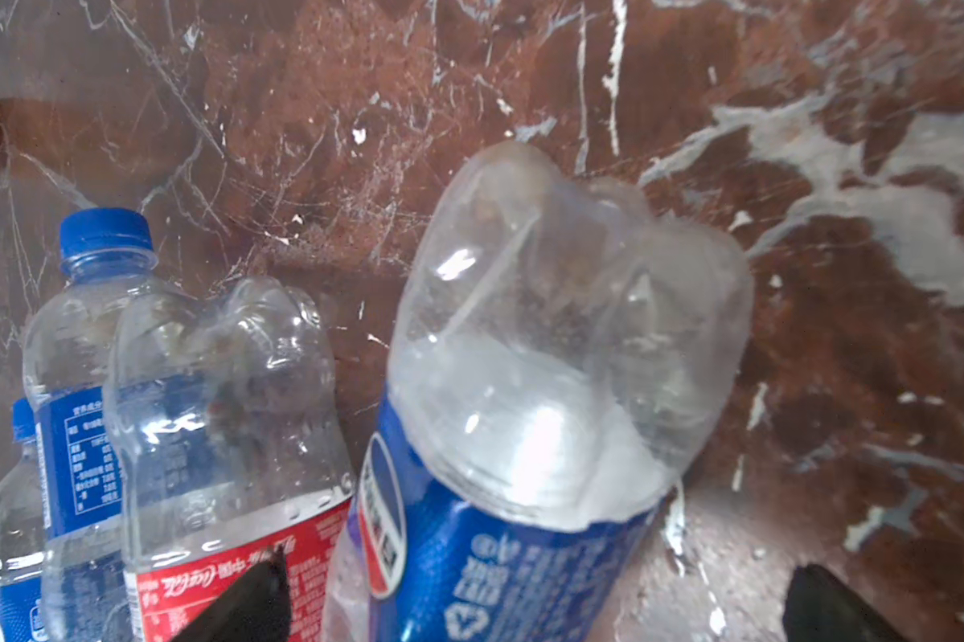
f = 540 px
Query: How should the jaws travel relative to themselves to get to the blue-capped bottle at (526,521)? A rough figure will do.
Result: Roughly 0 millimeters to the right, 18 millimeters up and 2 millimeters back.
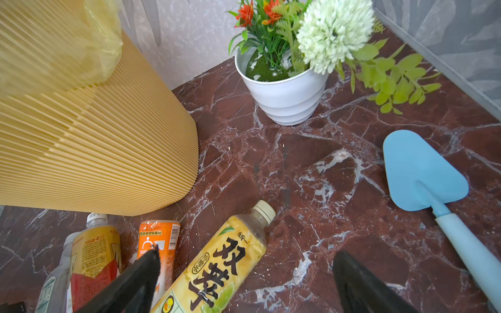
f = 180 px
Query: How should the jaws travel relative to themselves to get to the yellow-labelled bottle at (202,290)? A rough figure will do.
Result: Roughly 42 millimeters to the left, 112 millimeters down and 45 millimeters forward.
